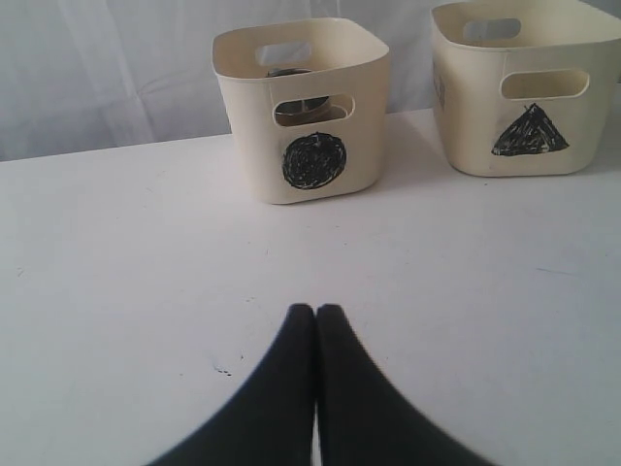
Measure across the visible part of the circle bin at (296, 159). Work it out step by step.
Physical size ≈ 15.9 cm
Edge pixels: (229, 120), (386, 99)
Apparent size = √((386 - 229)² + (120 - 99)²) = 158 px
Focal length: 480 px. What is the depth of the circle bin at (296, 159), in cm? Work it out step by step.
Depth = focal length · physical size / apparent size = 480 · 15.9 / 158 = 48.3 cm
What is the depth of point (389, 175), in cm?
56.3
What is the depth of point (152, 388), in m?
0.330
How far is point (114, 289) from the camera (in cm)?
42.9
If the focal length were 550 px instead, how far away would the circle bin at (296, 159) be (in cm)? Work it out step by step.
Depth = focal length · physical size / apparent size = 550 · 15.9 / 158 = 55.3 cm
